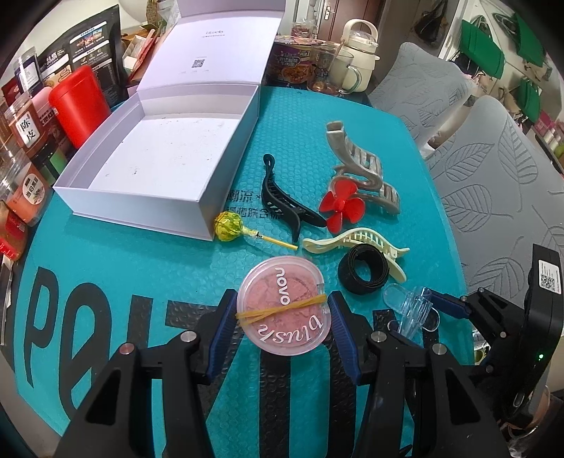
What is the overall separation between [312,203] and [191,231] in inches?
4.98

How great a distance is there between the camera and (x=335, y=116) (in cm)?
31.0

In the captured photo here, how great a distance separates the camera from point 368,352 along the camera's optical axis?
0.232 feet

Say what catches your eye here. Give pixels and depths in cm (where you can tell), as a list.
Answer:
- yellow lollipop (227,226): 18.1 cm
- open white box (155,166): 23.3 cm
- red flower clip (340,206): 20.3 cm
- round pink blush compact (282,301): 11.0 cm
- glass mug (335,69)
- red canister (79,106)

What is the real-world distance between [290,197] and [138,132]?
0.930 ft

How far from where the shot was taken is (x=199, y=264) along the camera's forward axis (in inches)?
7.26

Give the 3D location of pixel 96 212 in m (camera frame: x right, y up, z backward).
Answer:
(-0.209, 0.029, -0.178)

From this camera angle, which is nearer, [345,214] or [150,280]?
[150,280]

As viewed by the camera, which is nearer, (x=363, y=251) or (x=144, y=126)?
(x=363, y=251)

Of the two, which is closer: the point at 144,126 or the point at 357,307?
the point at 357,307

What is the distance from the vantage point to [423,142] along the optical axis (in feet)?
1.596

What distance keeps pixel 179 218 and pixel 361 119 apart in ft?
1.074

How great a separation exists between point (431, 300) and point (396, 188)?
0.503 feet

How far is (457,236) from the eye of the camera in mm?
294

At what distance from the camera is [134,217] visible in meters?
0.177

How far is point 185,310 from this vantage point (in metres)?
0.163

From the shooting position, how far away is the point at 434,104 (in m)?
0.406

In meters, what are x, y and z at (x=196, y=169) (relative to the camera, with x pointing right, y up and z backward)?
(-0.100, 0.082, -0.234)
